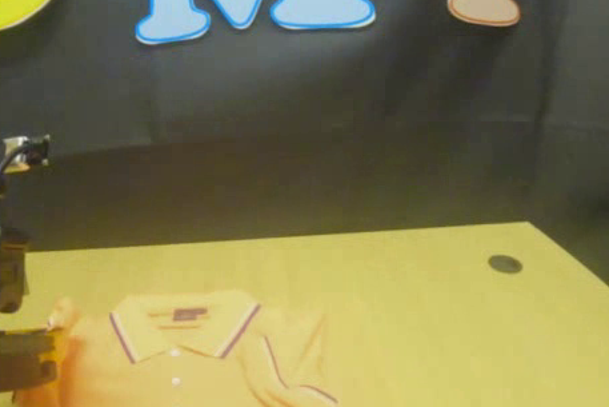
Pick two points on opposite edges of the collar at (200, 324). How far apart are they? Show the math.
Physical size ≈ 15.1 cm
Edge pixels: (114, 330), (250, 322)
Size in the image = √((250 - 114)² + (330 - 322)²) = 136 px
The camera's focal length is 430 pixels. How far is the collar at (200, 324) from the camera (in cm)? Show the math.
Depth = focal length · physical size / size in the image = 430 · 15.1 / 136 = 47.7 cm
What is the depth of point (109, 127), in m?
0.598
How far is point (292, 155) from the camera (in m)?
0.625
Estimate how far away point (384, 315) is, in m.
0.466
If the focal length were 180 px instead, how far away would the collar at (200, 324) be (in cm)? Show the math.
Depth = focal length · physical size / size in the image = 180 · 15.1 / 136 = 20.0 cm
